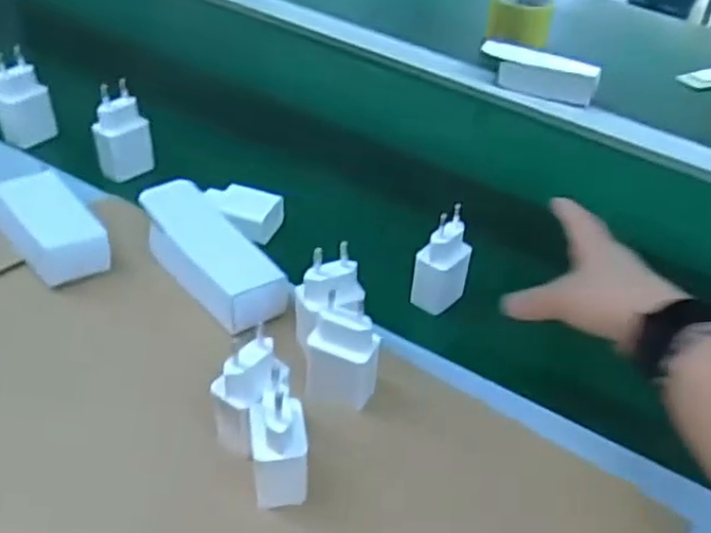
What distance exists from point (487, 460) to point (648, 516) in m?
0.11

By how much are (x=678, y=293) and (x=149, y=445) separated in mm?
319

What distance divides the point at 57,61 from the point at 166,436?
1.10m

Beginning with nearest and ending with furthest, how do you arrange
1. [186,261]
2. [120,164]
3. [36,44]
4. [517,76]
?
[186,261], [120,164], [517,76], [36,44]

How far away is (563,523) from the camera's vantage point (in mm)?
426

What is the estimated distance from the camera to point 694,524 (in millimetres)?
375

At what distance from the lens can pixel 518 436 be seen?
17.78 inches

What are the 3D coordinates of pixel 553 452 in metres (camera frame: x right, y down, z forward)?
(0.127, 0.119, 0.440)

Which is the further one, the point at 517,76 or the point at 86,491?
the point at 517,76

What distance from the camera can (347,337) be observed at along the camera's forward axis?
1.392ft

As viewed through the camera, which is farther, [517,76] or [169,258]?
[517,76]

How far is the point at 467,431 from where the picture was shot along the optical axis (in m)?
0.46

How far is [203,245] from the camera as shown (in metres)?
0.50

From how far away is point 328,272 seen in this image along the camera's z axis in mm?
445

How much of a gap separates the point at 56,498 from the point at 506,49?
25.88 inches

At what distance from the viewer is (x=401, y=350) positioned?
0.48m

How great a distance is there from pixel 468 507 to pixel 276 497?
0.14 metres

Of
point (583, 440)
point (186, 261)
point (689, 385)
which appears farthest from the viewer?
point (186, 261)

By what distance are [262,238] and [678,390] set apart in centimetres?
35.7

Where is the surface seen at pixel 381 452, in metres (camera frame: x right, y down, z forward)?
(0.017, 0.124, 0.469)

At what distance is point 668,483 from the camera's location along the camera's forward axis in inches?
15.69

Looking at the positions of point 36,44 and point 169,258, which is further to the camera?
point 36,44

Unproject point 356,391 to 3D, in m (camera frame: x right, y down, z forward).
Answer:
(0.001, 0.075, 0.425)
